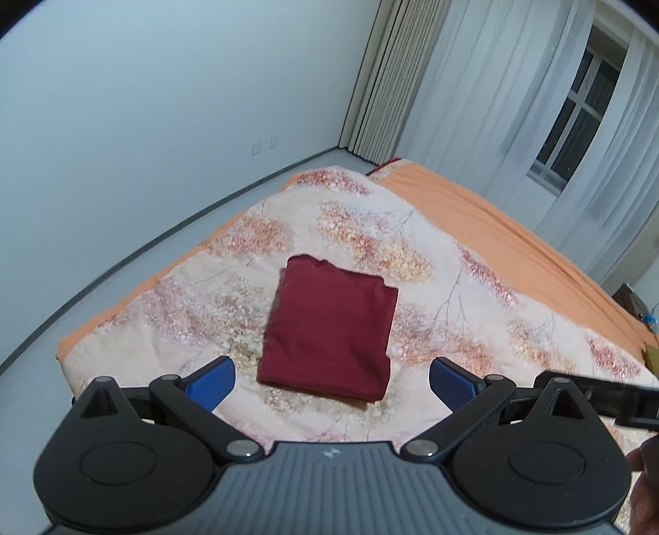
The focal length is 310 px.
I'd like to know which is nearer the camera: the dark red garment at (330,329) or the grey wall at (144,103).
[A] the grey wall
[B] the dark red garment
B
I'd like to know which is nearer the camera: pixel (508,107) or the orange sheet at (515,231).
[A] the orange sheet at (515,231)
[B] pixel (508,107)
A
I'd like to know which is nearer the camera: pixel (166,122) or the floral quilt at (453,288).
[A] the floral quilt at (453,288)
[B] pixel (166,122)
A
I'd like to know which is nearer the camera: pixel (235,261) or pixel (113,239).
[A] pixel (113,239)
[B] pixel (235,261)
B
